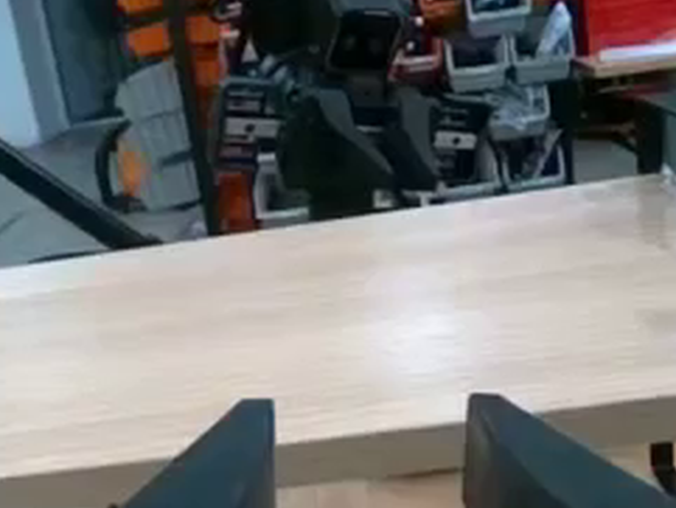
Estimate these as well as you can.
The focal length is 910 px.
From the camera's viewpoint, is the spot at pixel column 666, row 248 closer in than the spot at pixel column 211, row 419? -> No
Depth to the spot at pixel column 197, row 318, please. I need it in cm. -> About 29.0 cm from the camera.
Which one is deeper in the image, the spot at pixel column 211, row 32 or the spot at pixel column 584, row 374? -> The spot at pixel column 211, row 32 is deeper.
